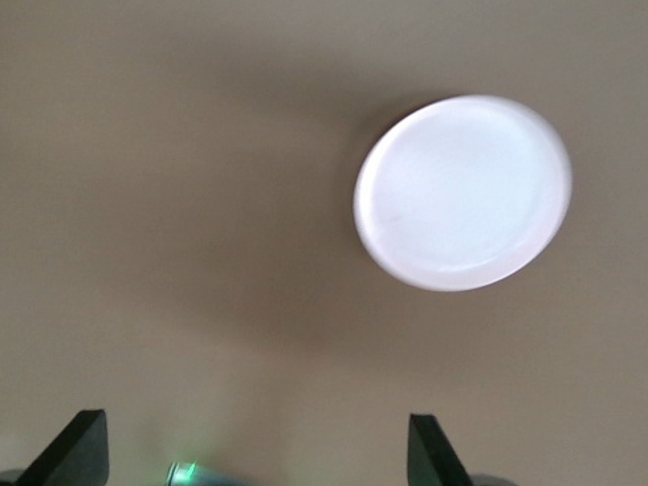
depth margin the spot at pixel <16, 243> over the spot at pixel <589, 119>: 7.8 centimetres
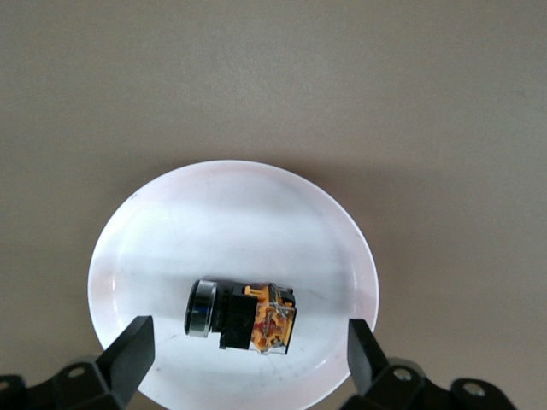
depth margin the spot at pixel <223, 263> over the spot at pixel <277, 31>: 3.1 centimetres
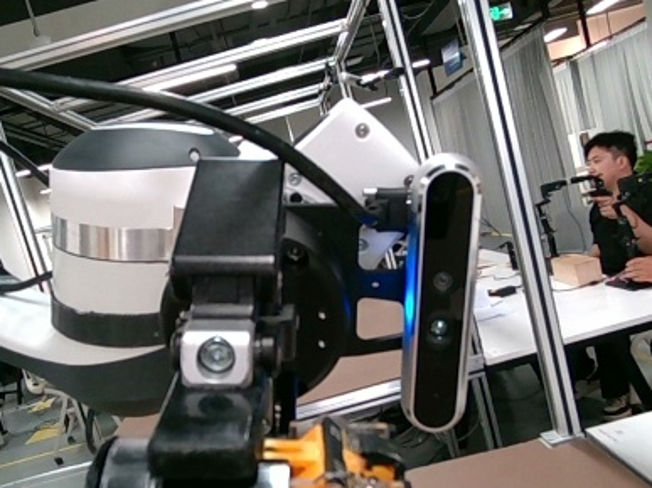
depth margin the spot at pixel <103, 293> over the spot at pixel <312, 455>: 13.3 centimetres
